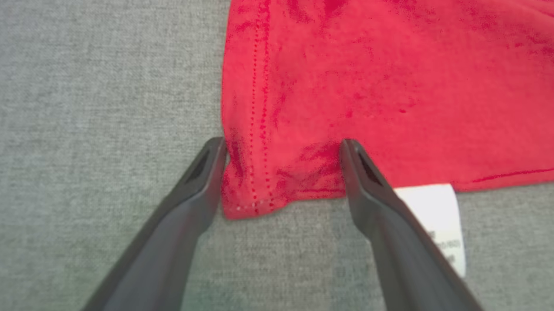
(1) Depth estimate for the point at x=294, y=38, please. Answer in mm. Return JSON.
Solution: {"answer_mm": 116}
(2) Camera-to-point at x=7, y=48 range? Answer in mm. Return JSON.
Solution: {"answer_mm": 105}
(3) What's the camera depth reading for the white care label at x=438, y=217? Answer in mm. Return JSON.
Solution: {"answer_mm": 103}
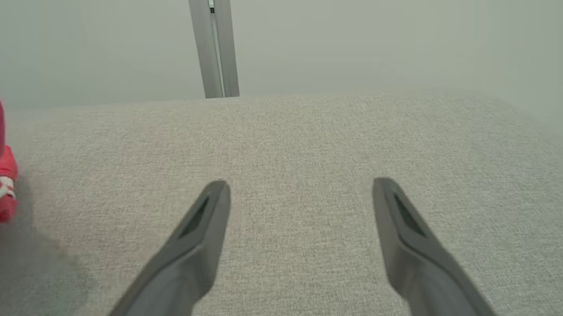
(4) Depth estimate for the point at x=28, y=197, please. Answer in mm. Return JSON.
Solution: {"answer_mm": 290}
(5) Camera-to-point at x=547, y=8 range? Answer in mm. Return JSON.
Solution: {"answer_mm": 699}
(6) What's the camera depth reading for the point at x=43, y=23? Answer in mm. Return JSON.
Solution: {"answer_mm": 685}
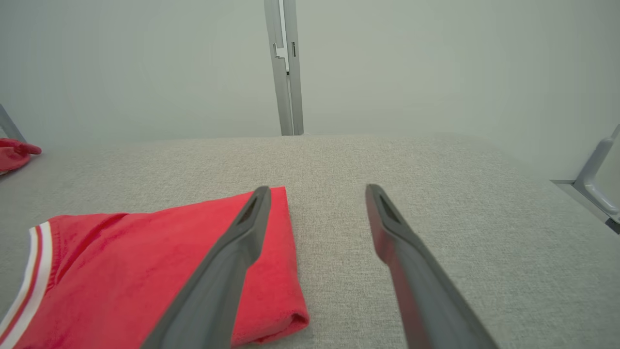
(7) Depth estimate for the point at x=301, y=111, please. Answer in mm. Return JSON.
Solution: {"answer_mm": 741}
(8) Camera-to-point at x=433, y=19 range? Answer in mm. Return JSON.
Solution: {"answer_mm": 584}
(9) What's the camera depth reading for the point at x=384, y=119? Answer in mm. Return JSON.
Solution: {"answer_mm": 732}
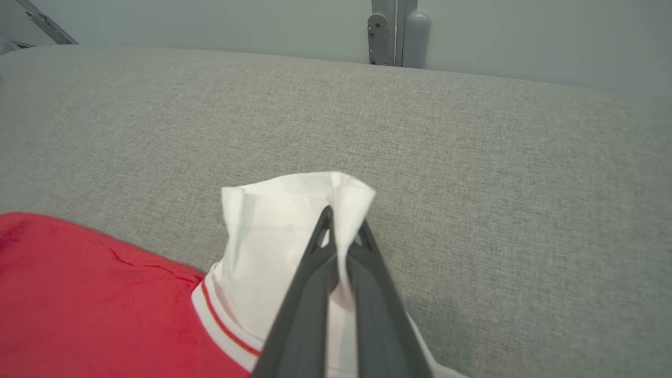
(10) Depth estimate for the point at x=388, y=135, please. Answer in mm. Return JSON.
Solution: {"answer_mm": 196}
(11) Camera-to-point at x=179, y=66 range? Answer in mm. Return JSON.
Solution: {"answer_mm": 263}
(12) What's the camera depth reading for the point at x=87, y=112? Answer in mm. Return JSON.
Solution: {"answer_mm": 242}
